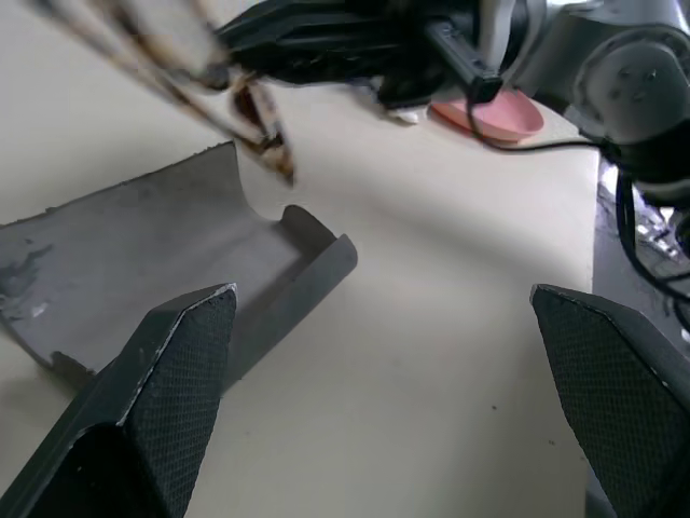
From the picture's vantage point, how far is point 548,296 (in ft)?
0.311

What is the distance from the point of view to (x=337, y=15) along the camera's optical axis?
0.179m

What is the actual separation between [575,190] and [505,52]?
1.175 ft

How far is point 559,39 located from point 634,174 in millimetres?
105

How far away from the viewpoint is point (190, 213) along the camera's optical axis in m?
0.258

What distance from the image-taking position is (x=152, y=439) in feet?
0.201

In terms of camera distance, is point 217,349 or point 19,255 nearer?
point 217,349

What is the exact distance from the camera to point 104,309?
0.656ft

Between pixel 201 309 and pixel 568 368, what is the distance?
7.5 cm

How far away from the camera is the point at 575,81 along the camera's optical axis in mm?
232

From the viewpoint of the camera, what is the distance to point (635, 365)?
6.6 centimetres

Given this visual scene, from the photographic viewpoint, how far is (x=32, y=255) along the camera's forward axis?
8.06 inches

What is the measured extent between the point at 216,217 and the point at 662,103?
0.259 metres

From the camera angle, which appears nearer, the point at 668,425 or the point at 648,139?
the point at 668,425

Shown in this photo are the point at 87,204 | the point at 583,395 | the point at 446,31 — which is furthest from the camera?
the point at 87,204

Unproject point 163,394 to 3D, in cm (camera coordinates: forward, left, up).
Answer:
(6.5, 2.8, -2.1)

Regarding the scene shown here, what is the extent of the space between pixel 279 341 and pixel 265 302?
0.099 feet

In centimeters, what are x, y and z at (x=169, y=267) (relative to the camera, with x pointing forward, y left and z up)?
(23.1, 9.6, -0.3)

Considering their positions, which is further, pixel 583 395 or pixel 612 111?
pixel 612 111

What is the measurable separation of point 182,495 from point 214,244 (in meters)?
0.199

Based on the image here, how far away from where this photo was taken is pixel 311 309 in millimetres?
234

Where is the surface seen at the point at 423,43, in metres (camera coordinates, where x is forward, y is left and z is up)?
(0.177, -0.032, 0.091)

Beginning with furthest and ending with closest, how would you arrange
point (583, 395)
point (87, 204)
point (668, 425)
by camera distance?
point (87, 204), point (583, 395), point (668, 425)
